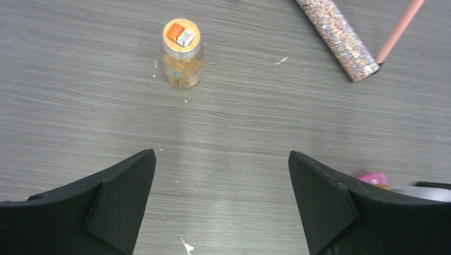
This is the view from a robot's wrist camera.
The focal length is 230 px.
<question>In the real world, how wide is the bottle at (182, 49)?
Options: 1.8 inches | 3.0 inches | 1.0 inches | 5.0 inches</question>
<answer>1.8 inches</answer>
<question>How far away does the bottle at (182, 49) sit from the point where this was shot?
Options: 9.0 inches | 5.4 inches</question>
<answer>9.0 inches</answer>
